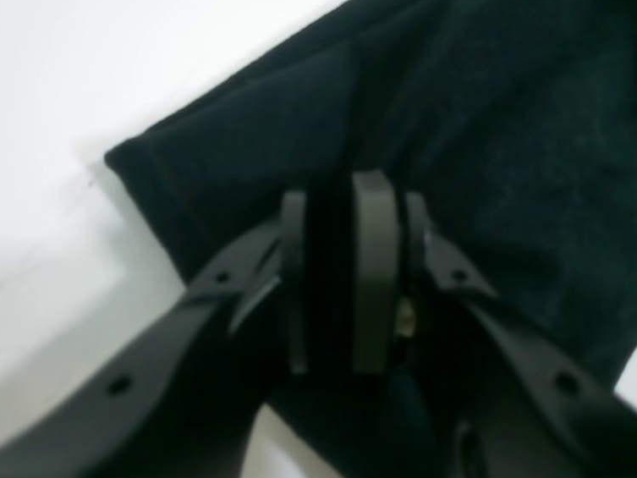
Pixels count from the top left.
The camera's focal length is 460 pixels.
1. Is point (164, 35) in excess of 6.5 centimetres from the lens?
yes
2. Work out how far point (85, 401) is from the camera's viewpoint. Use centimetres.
Estimated at 6.1 centimetres.
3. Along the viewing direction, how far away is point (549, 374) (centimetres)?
Around 6.2 centimetres.
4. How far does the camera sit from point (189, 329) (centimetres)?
Roughly 7.4 centimetres.
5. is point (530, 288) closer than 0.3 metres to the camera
yes
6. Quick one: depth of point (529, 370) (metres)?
0.062 metres from the camera.
